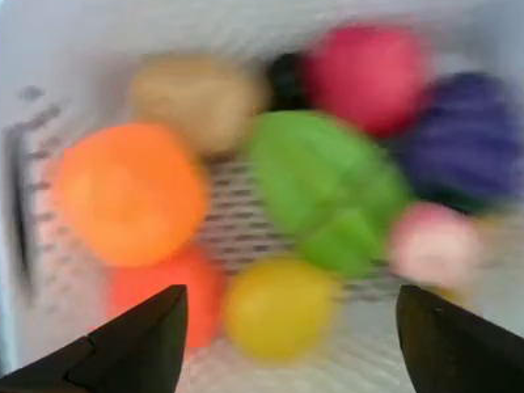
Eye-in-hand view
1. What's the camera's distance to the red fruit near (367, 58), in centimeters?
Roughly 15.9 cm from the viewpoint.
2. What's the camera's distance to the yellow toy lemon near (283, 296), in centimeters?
Roughly 15.7 cm from the viewpoint.
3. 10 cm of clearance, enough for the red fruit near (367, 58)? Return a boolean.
True
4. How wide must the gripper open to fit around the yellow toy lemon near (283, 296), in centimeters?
Best guess: 4.1 cm.
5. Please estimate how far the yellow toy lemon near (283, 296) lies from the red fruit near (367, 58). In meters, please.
The distance is about 0.095 m.
